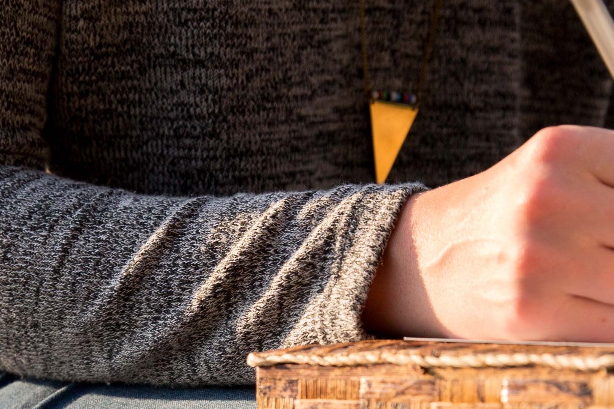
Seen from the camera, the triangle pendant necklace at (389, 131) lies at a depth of 842 millimeters.
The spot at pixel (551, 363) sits 549 millimeters from the camera.
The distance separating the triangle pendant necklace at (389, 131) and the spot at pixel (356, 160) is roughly 19 millimeters.
